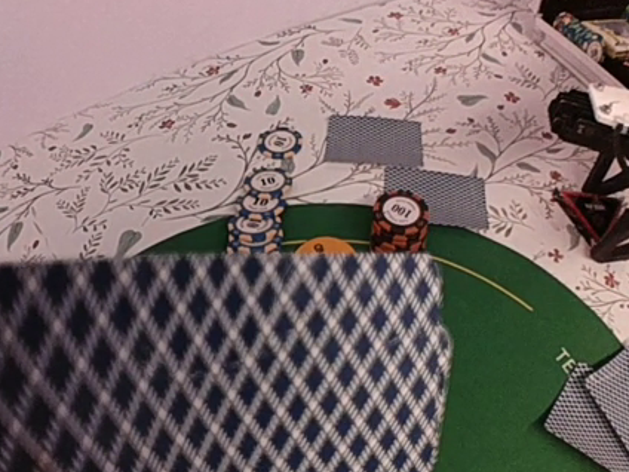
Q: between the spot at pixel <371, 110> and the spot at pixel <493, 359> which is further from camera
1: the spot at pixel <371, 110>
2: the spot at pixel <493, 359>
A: 1
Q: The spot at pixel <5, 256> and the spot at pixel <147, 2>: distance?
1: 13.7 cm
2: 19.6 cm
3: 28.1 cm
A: 3
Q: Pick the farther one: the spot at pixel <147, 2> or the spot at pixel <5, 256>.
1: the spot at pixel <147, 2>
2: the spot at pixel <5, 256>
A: 1
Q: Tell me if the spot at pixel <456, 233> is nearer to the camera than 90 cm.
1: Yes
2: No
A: 1
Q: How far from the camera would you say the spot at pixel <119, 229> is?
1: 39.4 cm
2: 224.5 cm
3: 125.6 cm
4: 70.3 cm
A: 1
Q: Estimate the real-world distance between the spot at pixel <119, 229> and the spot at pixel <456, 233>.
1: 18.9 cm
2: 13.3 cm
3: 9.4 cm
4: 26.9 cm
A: 4
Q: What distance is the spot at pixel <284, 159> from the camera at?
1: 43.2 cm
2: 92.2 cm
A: 1
